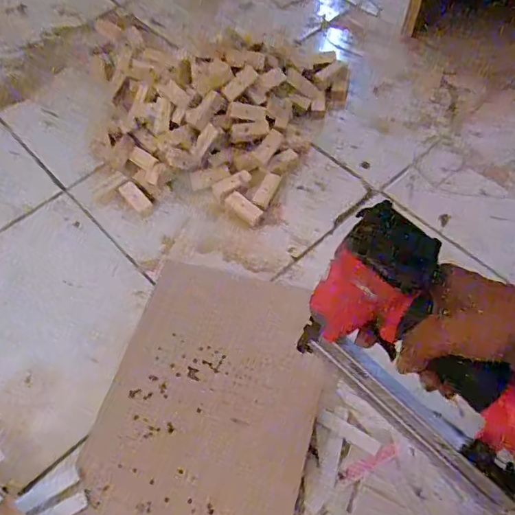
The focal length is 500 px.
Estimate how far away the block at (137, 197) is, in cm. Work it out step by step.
Edges: (122, 184), (147, 212)
Real size ~ 5.0 cm
Size in the image = sqrt((147 - 122)**2 + (212 - 184)**2) = 38 px
Depth = focal length * real size / size in the image = 500 * 5.0 / 38 = 65.8 cm
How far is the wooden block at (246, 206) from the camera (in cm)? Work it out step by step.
Edges: (227, 195), (260, 221)
Real size ~ 5.4 cm
Size in the image = sqrt((260 - 227)**2 + (221 - 195)**2) = 42 px
Depth = focal length * real size / size in the image = 500 * 5.4 / 42 = 64.3 cm
